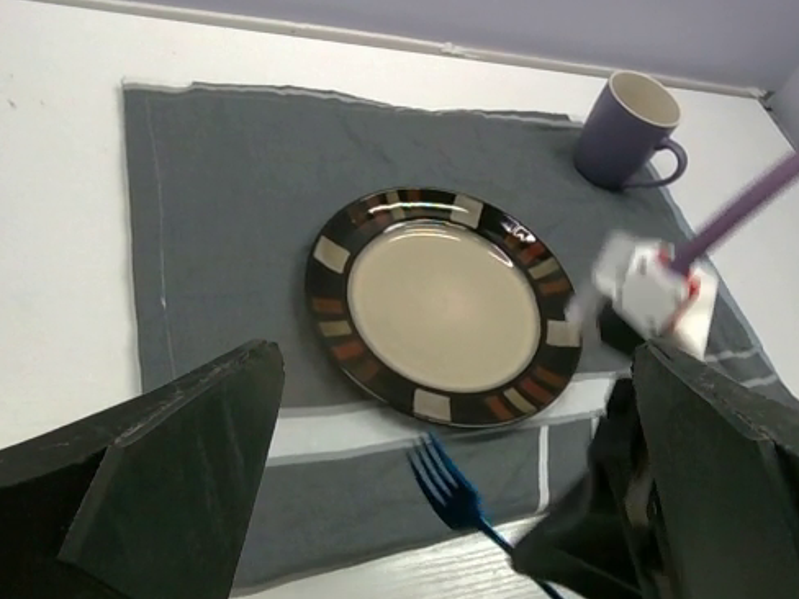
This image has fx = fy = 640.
Question: Right or left: which way to slide the gripper toward the plate at <436, 297>? Tell me briefly.
Answer: To grasp the plate at <436, 297>, the jaws have to slide left.

Question: I want to know how far the plate at <436, 297> is from the camera. Tell me briefly.
Answer: The plate at <436, 297> appears at a camera distance of 50.7 cm.

